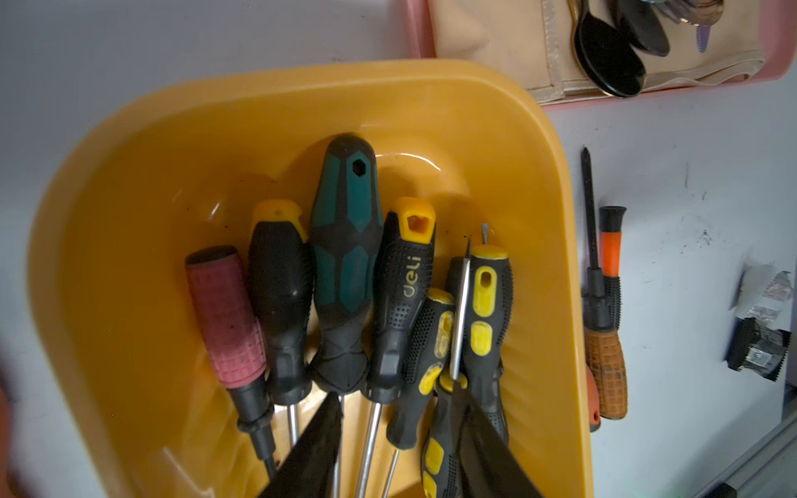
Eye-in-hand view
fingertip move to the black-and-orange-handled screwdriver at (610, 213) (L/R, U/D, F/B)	Right: 15.2cm; up: 1.7cm; forward: 12.4cm.
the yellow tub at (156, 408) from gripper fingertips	7.6cm.
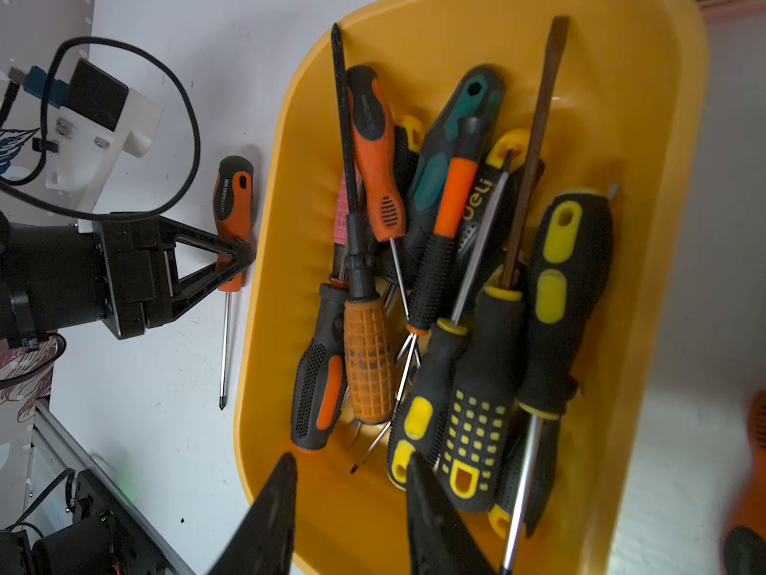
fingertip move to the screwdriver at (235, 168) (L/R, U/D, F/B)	Left: 8.5cm; up: 5.3cm; forward: 19.0cm.
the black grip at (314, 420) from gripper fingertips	9.5cm.
